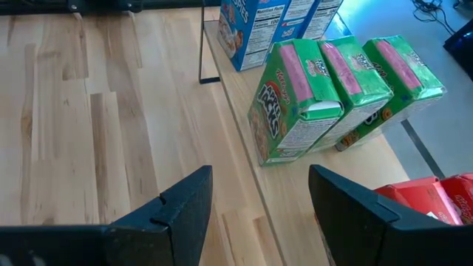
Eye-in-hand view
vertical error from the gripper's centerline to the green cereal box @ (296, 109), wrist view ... 0.01 m up.
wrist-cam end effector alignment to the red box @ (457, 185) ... 0.15 m right; 0.04 m down.
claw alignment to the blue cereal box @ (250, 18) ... 0.00 m left; 0.08 m up.
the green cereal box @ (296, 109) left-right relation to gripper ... Right.
